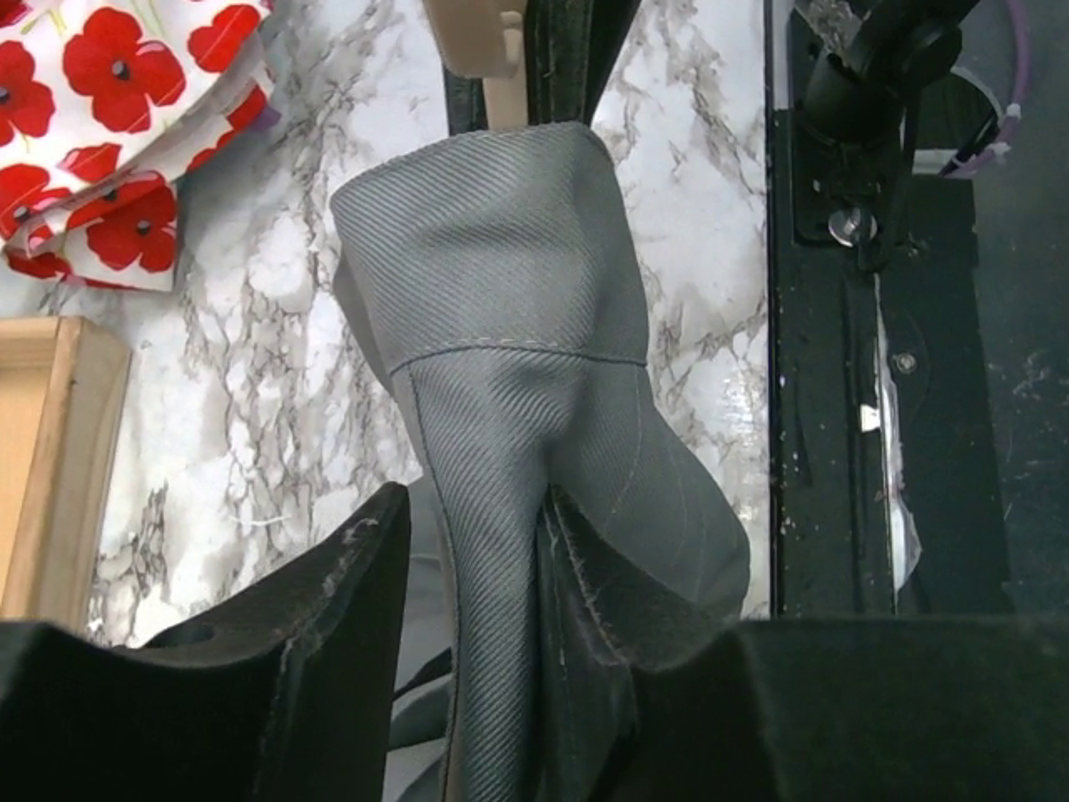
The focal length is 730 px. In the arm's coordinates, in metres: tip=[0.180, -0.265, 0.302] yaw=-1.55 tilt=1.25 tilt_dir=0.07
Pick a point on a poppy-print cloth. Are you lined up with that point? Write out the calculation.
Poppy-print cloth: pixel (86, 96)
Spot straight below the gripper: (472, 500)
Error right in the picture ≈ -0.252 m
Error up in the picture ≈ 0.282 m
Picture right, in the arm's axes = (cos(yaw), sin(yaw)) = (cos(-1.55), sin(-1.55)) = (0.021, -1.000)
Picture up, in the arm's axes = (-sin(yaw), cos(yaw)) = (1.000, 0.021)
Move = error right × picture right + error up × picture up = -0.252 × (0.021, -1.000) + 0.282 × (1.000, 0.021) = (0.277, 0.258) m
New position = tip + move = (0.180, -0.265) + (0.277, 0.258) = (0.457, -0.007) m
Length of the move = √(0.277² + 0.258²) = 0.379 m
Lined up (within 0.02 m)? 0.379 ≥ 0.02, so no
